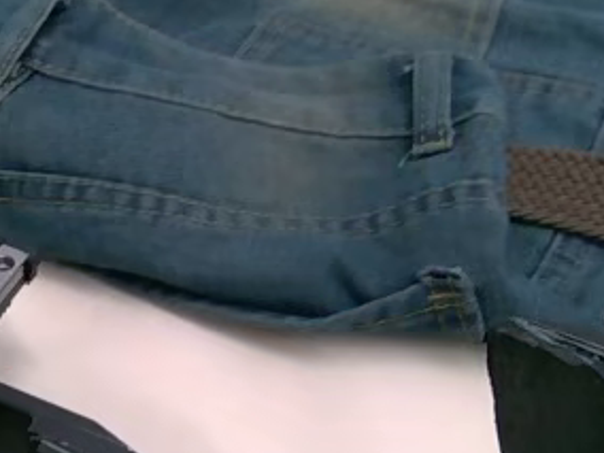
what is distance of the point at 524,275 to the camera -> That's 27.0 cm.
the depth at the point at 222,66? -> Around 33.5 cm.
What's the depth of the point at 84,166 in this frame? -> Roughly 29.3 cm.
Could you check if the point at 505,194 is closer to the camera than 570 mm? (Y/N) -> Y
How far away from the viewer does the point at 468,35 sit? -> Depth: 36.0 cm.
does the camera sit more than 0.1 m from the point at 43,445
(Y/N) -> Y
